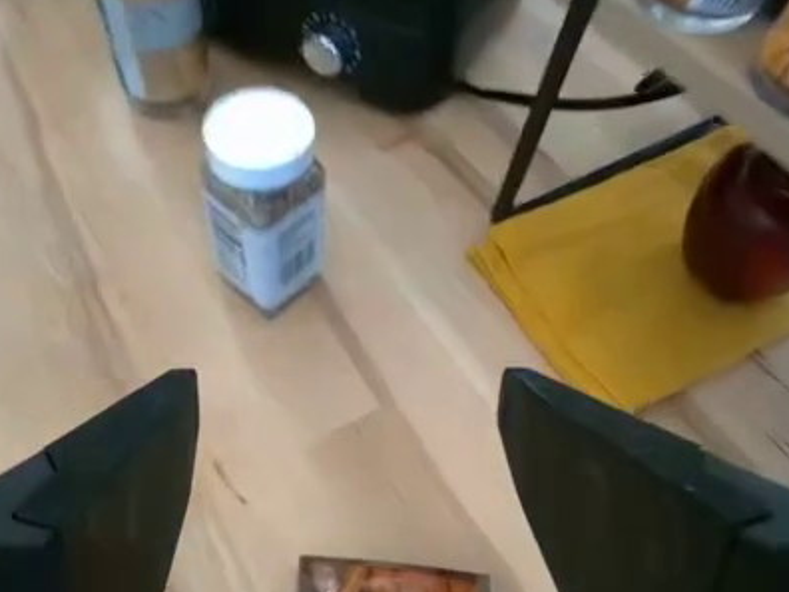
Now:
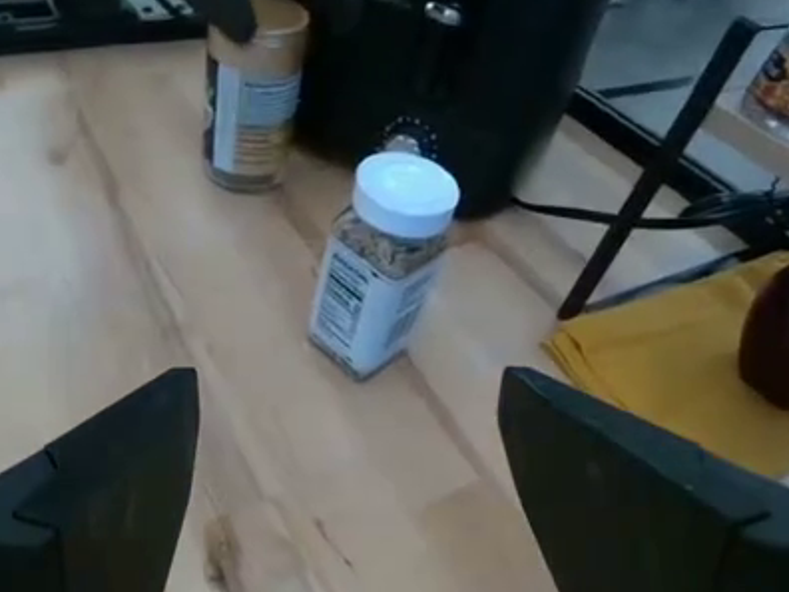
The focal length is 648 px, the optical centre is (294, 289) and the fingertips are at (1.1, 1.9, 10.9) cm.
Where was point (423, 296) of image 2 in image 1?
[313, 229]
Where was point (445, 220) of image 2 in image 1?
[307, 160]
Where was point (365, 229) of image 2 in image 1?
[223, 185]
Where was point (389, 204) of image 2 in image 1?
[237, 162]
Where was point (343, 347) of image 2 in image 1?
[245, 287]
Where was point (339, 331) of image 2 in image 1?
[236, 273]
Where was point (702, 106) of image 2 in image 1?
out of view
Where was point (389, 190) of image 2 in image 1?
[235, 148]
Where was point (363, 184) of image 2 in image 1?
[210, 143]
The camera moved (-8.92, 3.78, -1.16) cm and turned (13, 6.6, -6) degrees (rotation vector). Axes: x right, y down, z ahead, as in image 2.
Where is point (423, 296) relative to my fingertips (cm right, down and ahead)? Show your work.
Same point in image 1: (313, 229)
Lens distortion: small
With the camera's turn undone = (313, 229) rotated by (-13, -6.6, 6) degrees = (236, 375)
Disparity in x = 236 − 423 = -187 px
Pixels from centre = 236 − 294 = -58 px
Depth = (focal length × move right − pixels from centre × move ahead) ÷ disparity = (648 × (-8.92) − (-58) × (-1.16)) ÷ (-187) = (-5780.16 − 67.28) ÷ (-187) = -5847.44 ÷ (-187) = 31.3 cm
Right of the camera = (x − centre x) × depth ÷ focal length = (423 − 294) × 31.3 ÷ 648 = 6.2 cm
Down from the camera = (y − centre y) × depth ÷ focal length = (296 − 289) × 31.3 ÷ 648 = 0.3 cm
Offset = (right, down, depth) − fingertips = (6.2, 0.3, 31.3) − (1.1, 1.9, 10.9) = (5.1, -1.6, 20.4) cm
Between the fingers? no
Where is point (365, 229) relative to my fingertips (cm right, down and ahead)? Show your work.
Same point in image 1: (223, 185)
Lens distortion: small
With the camera's turn undone = (223, 185) rotated by (-13, -6.6, 6) degrees = (151, 321)
Disparity in x = 151 − 365 = -214 px
Pixels from centre = 151 − 294 = -143 px
Depth = (focal length × move right − pixels from centre × move ahead) ÷ disparity = (648 × (-8.92) − (-143) × (-1.16)) ÷ (-214) = (-5780.16 − 165.88) ÷ (-214) = -5946.04 ÷ (-214) = 27.8 cm
Right of the camera = (x − centre x) × depth ÷ focal length = (365 − 294) × 27.8 ÷ 648 = 3.0 cm
Down from the camera = (y − centre y) × depth ÷ focal length = (229 − 289) × 27.8 ÷ 648 = -2.6 cm
Offset = (right, down, depth) − fingertips = (3.0, -2.6, 27.8) − (1.1, 1.9, 10.9) = (1.9, -4.5, 16.9) cm
Between the fingers? no
